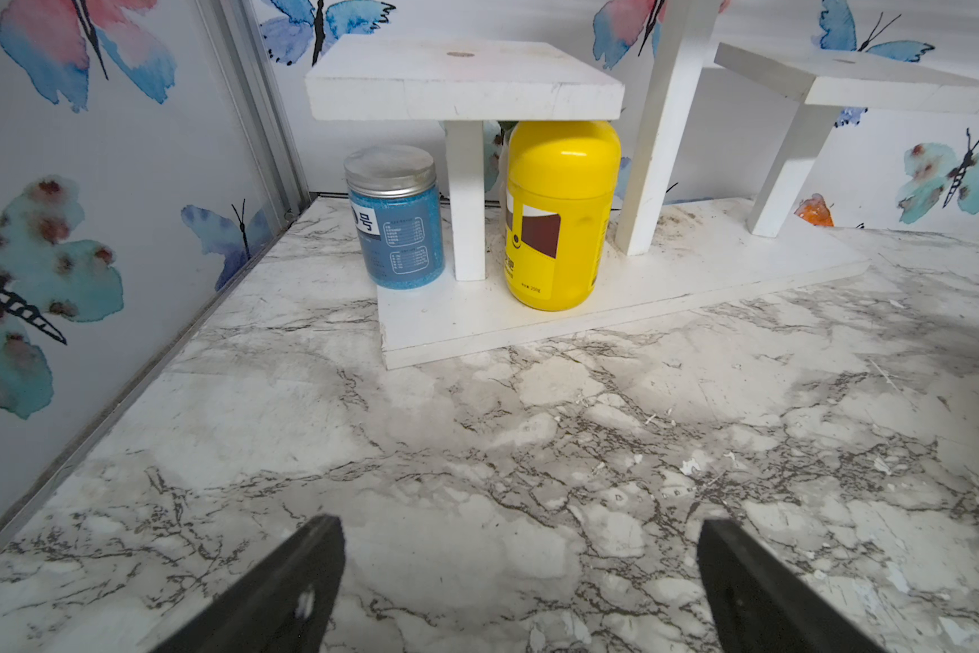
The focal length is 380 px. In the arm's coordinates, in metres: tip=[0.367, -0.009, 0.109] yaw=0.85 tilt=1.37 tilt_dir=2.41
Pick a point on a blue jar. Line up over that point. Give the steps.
Blue jar: pixel (394, 222)
Spot straight below the gripper: (508, 651)
Error right in the picture ≈ -0.086 m
Error up in the picture ≈ 0.200 m
Picture right, in the arm's axes = (cos(yaw), sin(yaw)) = (cos(0.85), sin(0.85)) = (0.660, 0.751)
Picture up, in the arm's axes = (-sin(yaw), cos(yaw)) = (-0.751, 0.660)
Move = error right × picture right + error up × picture up = -0.086 × (0.660, 0.751) + 0.200 × (-0.751, 0.660) = (-0.207, 0.067) m
Target = tip + move = (0.367, -0.009) + (-0.207, 0.067) = (0.160, 0.058) m
Distance to move = √((-0.207)² + 0.067²) = 0.218 m
Lined up to begin with (within 0.02 m)? 0.218 ≥ 0.02, so no
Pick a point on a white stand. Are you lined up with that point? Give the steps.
White stand: pixel (464, 81)
Spot straight below the gripper: (508, 651)
Error right in the picture ≈ -0.029 m
Error up in the picture ≈ 0.157 m
Picture right, in the arm's axes = (cos(yaw), sin(yaw)) = (cos(0.85), sin(0.85)) = (0.660, 0.751)
Picture up, in the arm's axes = (-sin(yaw), cos(yaw)) = (-0.751, 0.660)
Move = error right × picture right + error up × picture up = -0.029 × (0.660, 0.751) + 0.157 × (-0.751, 0.660) = (-0.137, 0.082) m
Target = tip + move = (0.367, -0.009) + (-0.137, 0.082) = (0.230, 0.073) m
Distance to move = √((-0.137)² + 0.082²) = 0.160 m
Lined up (within 0.02 m)? 0.160 ≥ 0.02, so no
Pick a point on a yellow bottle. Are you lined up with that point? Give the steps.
Yellow bottle: pixel (558, 216)
Spot straight below the gripper: (508, 651)
Error right in the picture ≈ 0.024 m
Error up in the picture ≈ 0.177 m
Picture right, in the arm's axes = (cos(yaw), sin(yaw)) = (cos(0.85), sin(0.85)) = (0.660, 0.751)
Picture up, in the arm's axes = (-sin(yaw), cos(yaw)) = (-0.751, 0.660)
Move = error right × picture right + error up × picture up = 0.024 × (0.660, 0.751) + 0.177 × (-0.751, 0.660) = (-0.117, 0.135) m
Target = tip + move = (0.367, -0.009) + (-0.117, 0.135) = (0.250, 0.126) m
Distance to move = √((-0.117)² + 0.135²) = 0.179 m
Lined up (within 0.02 m)? 0.179 ≥ 0.02, so no
